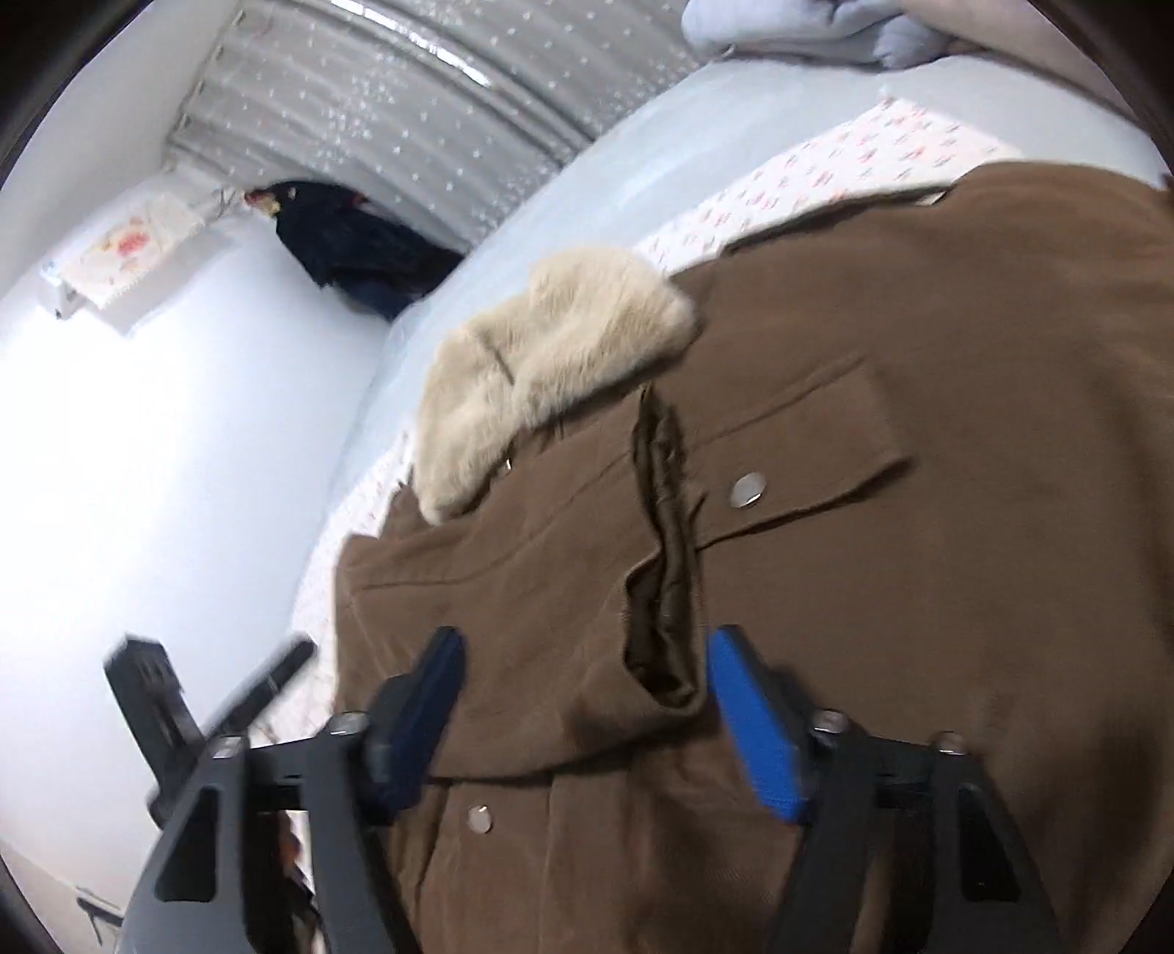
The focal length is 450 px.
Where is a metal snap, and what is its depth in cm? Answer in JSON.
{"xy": [748, 490], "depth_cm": 16.9}
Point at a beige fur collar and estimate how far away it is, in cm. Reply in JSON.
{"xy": [542, 368], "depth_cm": 28.6}
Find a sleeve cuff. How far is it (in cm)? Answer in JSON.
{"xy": [665, 579], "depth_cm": 16.9}
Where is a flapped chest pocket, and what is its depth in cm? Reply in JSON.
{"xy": [799, 456], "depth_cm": 16.1}
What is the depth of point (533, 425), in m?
0.289
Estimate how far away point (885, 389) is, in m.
0.145
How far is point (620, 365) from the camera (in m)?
0.238
